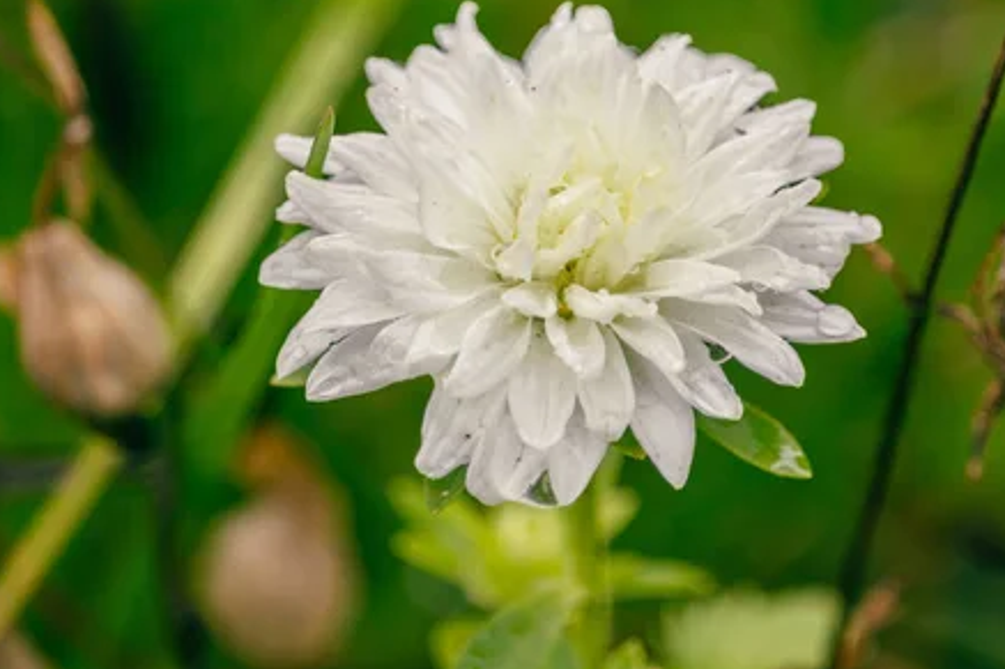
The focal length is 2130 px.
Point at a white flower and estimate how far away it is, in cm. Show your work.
Position in the image: (562, 247)
Endpoints: (267, 283), (870, 219)
Size in pixels = √((870 - 267)² + (283 - 219)²) = 606 px
Actual size ≈ 4.0 cm
Distance from the camera = focal length × actual size / size in pixels = 2130 × 4.0 / 606 = 14.1 cm
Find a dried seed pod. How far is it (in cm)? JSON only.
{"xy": [279, 564], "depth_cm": 19.7}
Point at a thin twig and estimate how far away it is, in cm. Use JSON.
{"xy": [923, 309], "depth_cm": 15.2}
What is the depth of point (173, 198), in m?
0.25
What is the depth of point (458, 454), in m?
0.14
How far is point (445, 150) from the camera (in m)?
0.14
